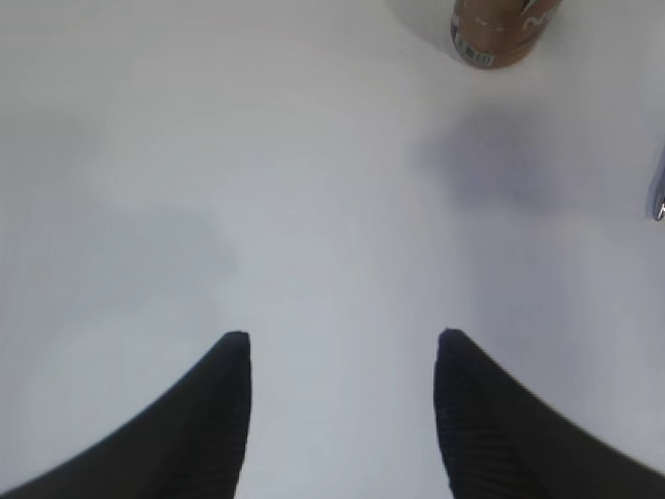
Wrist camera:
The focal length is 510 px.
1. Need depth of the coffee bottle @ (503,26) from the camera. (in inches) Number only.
11.5
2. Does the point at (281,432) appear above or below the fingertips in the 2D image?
below
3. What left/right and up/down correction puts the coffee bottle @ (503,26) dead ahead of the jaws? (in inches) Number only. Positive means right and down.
(3.7, -3.0)
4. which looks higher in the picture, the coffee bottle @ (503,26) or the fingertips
the coffee bottle @ (503,26)
